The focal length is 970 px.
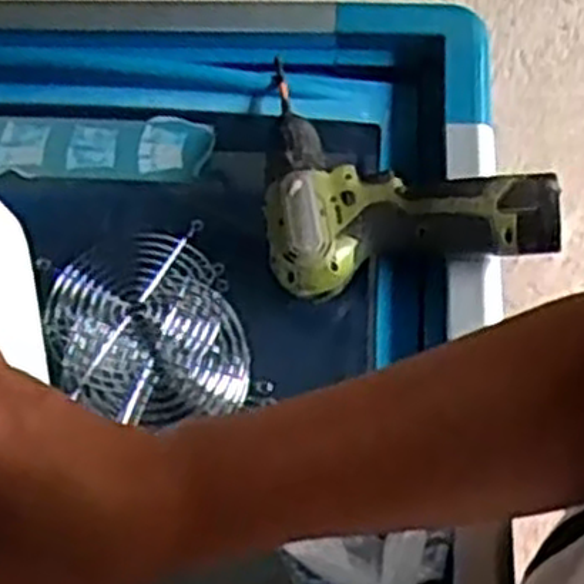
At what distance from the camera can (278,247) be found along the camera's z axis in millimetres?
645

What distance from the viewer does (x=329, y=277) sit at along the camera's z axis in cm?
62.9

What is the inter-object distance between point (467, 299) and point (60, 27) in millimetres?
384

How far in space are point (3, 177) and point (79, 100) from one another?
0.258ft

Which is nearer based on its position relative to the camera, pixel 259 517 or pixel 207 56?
pixel 259 517

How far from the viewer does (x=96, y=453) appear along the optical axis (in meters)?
0.339

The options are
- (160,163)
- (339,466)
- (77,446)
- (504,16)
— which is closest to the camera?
(77,446)

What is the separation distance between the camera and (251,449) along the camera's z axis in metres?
0.369

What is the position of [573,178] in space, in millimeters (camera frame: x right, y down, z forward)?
(484, -194, 1624)

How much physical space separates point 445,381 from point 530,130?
53.81 inches

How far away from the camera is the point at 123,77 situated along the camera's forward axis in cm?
73.3

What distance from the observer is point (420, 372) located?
0.387 m

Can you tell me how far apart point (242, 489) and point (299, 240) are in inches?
11.52

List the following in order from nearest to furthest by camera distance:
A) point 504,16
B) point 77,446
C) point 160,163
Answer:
point 77,446, point 160,163, point 504,16

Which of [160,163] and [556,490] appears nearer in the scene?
[556,490]

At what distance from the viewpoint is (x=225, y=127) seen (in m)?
0.728

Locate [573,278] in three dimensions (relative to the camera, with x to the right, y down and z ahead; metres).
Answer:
(0.446, -0.021, 1.512)

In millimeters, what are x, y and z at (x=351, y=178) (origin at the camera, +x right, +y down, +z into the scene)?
(40, -77, 656)

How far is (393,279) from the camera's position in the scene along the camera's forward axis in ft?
2.146

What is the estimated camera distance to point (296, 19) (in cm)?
75.1

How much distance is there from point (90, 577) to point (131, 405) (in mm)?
295

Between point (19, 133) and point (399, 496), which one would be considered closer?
point (399, 496)

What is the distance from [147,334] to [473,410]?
320 millimetres
